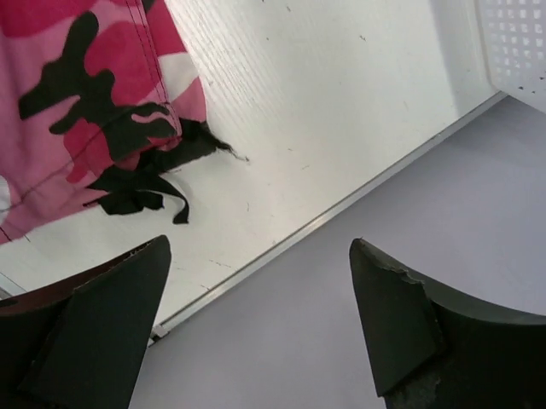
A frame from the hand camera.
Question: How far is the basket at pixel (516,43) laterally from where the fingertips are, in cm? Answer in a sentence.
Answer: The sideways correction needed to align the end effector with the basket at pixel (516,43) is 20.7 cm to the right.

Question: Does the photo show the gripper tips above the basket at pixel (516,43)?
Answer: No.

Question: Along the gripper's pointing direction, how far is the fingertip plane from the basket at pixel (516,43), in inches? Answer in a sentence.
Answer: Along the gripper's pointing direction, the basket at pixel (516,43) lies ahead of the fingertips by 7.9 in.

